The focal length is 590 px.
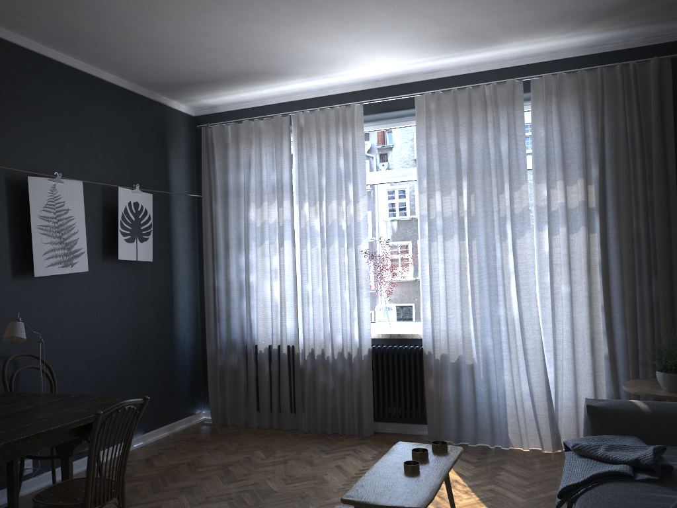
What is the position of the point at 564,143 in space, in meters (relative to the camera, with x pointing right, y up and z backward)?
(1.65, 0.88, -4.29)

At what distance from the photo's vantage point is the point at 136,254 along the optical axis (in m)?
4.73

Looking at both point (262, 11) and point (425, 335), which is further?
point (425, 335)

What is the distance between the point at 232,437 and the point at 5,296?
2.15 m

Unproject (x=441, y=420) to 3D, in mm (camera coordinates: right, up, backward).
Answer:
(820, -1244, -4646)

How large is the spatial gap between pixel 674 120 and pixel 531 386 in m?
2.18

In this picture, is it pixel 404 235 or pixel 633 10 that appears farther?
pixel 404 235

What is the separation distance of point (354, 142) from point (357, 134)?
77mm

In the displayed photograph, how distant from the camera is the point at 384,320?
497 cm

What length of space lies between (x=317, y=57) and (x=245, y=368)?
9.05 ft

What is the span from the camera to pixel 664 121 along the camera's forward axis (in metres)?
4.09

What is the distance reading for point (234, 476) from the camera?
398 centimetres

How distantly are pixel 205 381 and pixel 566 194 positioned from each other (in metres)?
3.65

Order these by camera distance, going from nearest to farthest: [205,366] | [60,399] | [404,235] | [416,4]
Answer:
1. [60,399]
2. [416,4]
3. [404,235]
4. [205,366]

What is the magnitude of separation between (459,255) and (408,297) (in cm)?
76

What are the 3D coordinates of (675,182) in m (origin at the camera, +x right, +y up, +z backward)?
(2.35, 0.56, -4.09)

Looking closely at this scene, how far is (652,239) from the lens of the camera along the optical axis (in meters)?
4.13

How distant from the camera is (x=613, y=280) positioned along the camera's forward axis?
4.18 meters

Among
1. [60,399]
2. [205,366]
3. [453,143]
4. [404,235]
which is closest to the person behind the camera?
[60,399]

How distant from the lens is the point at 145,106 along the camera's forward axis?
508cm

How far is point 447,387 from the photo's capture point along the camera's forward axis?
463 cm

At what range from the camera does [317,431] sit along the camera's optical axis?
16.4ft

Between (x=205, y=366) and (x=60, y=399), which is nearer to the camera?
(x=60, y=399)
